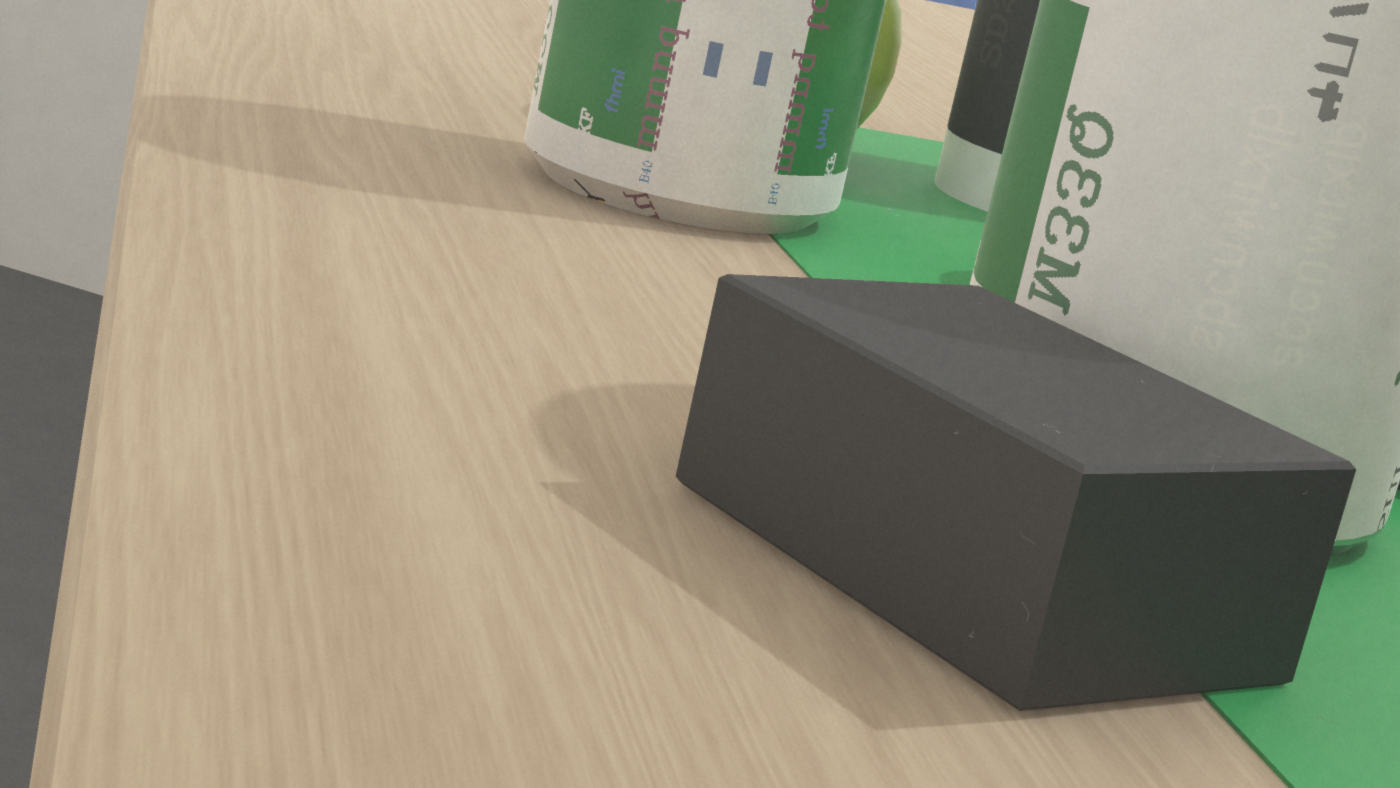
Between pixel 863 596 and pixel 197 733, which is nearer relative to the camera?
pixel 197 733

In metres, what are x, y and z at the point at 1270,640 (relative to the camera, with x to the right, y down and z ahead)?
(0.073, 0.032, 0.302)

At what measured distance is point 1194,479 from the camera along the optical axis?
0.927ft

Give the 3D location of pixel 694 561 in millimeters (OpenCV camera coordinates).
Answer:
(-1, 22, 309)

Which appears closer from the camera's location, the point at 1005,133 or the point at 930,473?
the point at 930,473

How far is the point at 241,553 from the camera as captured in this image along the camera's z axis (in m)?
0.28

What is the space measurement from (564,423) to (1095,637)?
0.10 m

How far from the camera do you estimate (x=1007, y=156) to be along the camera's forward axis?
0.37 meters

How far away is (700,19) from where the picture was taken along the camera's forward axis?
0.49 meters

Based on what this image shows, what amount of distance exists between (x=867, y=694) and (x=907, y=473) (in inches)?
1.25

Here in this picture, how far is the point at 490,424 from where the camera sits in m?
0.35

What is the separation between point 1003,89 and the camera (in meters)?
0.59

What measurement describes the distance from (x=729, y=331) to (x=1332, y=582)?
0.338 feet

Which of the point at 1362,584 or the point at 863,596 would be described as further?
the point at 1362,584

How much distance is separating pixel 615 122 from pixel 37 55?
123.58 inches

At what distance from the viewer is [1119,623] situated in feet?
0.93

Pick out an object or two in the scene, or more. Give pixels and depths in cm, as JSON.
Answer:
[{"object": "box", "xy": [1012, 489], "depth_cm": 28.1}]

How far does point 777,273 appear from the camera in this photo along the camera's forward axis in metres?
0.48
